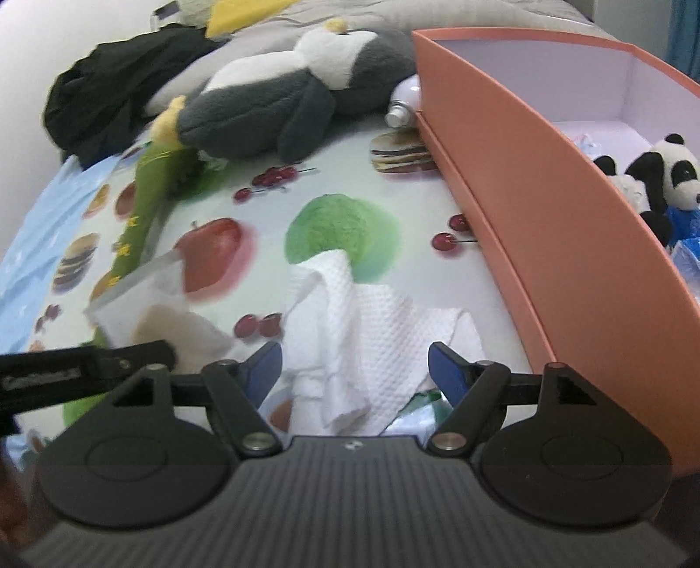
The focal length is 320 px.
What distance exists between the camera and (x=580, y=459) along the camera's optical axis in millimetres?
42

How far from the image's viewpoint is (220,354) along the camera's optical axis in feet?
0.65

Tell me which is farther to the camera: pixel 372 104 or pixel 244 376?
pixel 372 104

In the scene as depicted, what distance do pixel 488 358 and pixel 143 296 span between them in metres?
0.21

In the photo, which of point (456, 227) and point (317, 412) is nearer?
point (317, 412)

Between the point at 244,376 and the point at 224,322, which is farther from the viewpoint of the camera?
the point at 224,322

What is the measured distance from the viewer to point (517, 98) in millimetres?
120

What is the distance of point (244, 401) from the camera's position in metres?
0.07

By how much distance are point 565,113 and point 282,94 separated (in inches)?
12.89

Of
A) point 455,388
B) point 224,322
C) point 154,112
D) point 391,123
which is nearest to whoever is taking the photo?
point 455,388

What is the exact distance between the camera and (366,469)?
49mm

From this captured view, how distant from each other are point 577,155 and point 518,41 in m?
0.25

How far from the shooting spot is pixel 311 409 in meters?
0.16

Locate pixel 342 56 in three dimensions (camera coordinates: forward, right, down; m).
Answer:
(0.291, -0.014, -0.226)

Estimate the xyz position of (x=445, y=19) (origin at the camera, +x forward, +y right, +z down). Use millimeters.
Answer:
(458, 168, -469)

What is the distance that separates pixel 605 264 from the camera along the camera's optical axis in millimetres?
88

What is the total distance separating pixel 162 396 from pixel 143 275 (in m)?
0.14

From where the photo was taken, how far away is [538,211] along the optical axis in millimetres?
131

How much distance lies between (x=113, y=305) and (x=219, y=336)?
0.07 m

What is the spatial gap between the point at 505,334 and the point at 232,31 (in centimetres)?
171.1

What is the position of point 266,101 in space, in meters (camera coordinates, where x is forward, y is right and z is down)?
(0.284, -0.088, -0.168)

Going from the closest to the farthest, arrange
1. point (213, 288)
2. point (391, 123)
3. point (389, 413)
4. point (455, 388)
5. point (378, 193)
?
1. point (455, 388)
2. point (389, 413)
3. point (213, 288)
4. point (378, 193)
5. point (391, 123)

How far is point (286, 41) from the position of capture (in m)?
0.47
